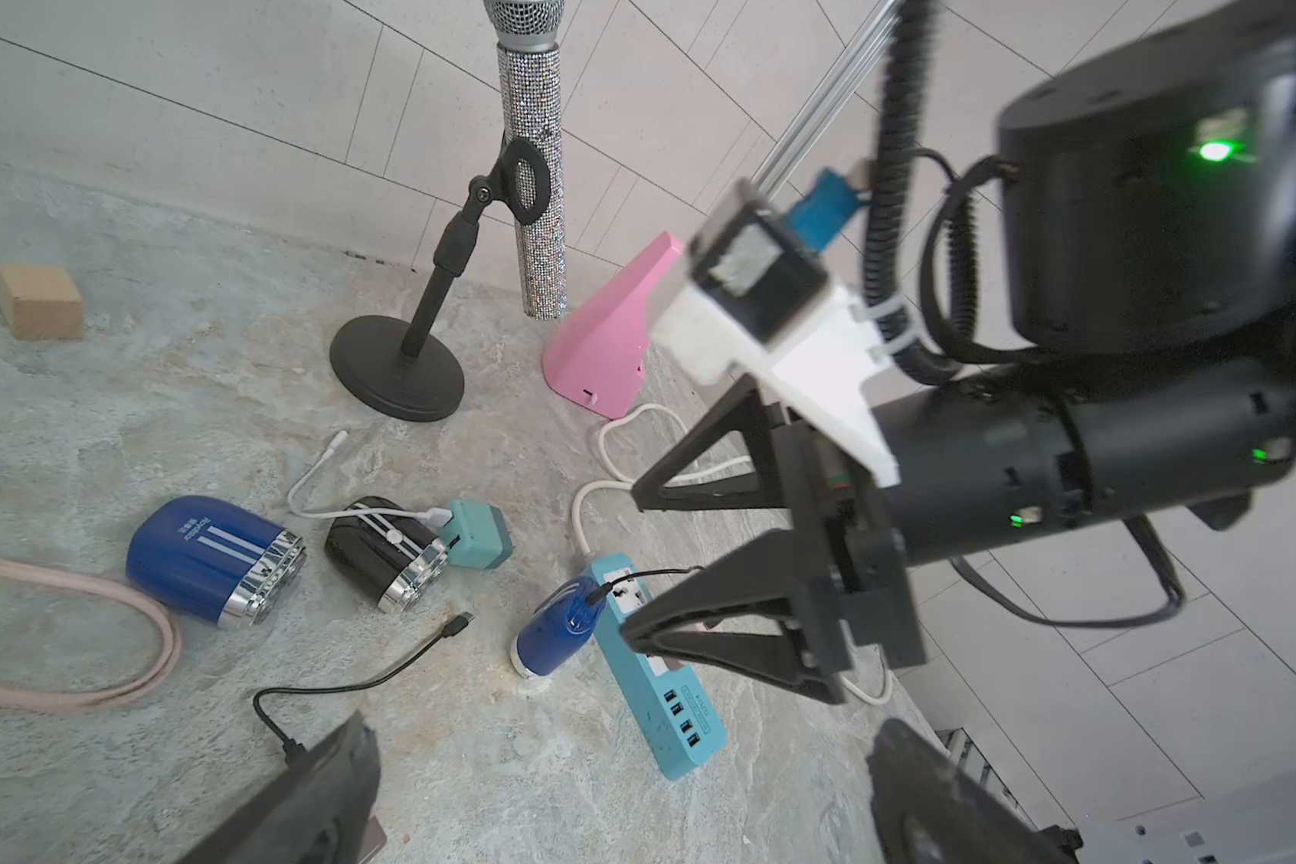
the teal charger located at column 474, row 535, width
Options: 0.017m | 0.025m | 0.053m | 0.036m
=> 0.053m
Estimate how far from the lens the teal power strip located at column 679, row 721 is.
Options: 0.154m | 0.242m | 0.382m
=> 0.382m
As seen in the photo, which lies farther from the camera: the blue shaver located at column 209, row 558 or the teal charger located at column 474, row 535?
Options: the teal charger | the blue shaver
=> the teal charger
